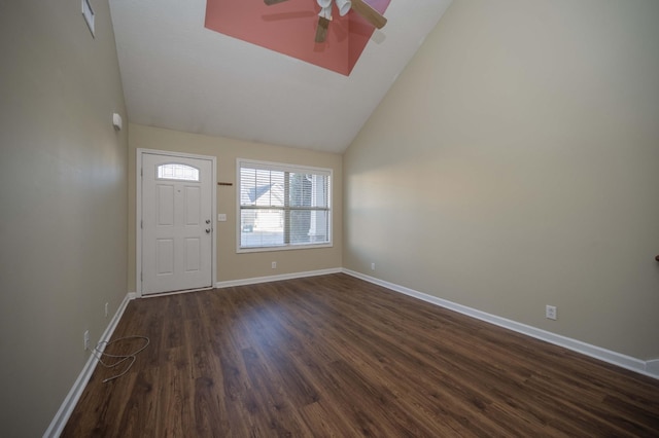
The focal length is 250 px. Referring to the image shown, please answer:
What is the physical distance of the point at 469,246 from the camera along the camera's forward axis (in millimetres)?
2969

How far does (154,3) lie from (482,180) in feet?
12.6

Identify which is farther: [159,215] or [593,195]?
[159,215]

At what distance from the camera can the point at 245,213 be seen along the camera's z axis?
14.0ft

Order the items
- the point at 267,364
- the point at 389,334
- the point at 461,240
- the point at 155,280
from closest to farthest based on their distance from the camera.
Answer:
the point at 267,364 → the point at 389,334 → the point at 461,240 → the point at 155,280

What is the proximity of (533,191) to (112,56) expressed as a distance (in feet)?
14.4

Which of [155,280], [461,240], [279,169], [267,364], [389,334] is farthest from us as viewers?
[279,169]

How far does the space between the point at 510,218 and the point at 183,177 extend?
4325 millimetres

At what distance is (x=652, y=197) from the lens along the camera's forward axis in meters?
1.84

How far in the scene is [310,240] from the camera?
16.3ft

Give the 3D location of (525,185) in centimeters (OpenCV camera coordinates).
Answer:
(196, -33, 249)

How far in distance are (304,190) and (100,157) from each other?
3136mm

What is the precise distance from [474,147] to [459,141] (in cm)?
20

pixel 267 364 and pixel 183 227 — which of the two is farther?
pixel 183 227

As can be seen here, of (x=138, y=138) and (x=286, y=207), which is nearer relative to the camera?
(x=138, y=138)

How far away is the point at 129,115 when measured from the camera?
337 cm

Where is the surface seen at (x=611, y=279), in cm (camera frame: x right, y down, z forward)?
(229, 49, 202)

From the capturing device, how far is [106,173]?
7.55 ft

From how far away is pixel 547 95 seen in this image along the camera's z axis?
2.32 meters

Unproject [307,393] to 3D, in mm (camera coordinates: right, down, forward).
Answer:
(-146, 1154, 1646)

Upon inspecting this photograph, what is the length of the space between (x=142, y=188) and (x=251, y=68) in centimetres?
226

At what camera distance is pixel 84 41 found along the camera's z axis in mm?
1725

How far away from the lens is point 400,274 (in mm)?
3838
